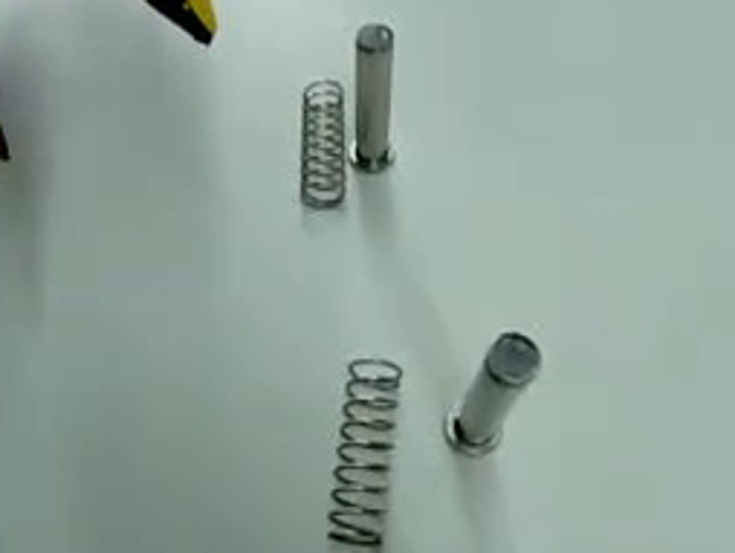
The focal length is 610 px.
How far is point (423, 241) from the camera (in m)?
0.207
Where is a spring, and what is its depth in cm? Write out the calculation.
Position in the image: (371, 398)
Edges: (355, 542), (375, 361)
Size in pixels = √((375 − 355)² + (542 − 361)²) = 182 px
True size ≈ 5.5 cm
Distance from the camera = focal length × true size ÷ size in pixels = 610 × 5.5 ÷ 182 = 18.4 cm
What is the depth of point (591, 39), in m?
0.268
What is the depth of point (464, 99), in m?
0.239
